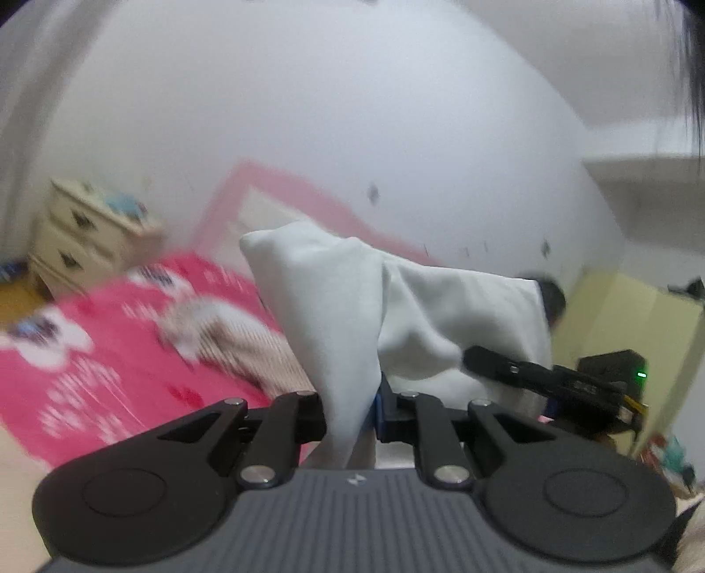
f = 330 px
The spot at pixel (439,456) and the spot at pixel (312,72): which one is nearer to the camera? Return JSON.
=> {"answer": "spot at pixel (439,456)"}
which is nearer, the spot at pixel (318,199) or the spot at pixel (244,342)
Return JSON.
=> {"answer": "spot at pixel (244,342)"}
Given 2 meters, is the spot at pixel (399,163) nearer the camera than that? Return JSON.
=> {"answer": true}
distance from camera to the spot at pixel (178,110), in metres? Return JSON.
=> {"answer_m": 1.24}
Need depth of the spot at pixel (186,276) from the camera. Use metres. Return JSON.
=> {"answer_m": 1.07}
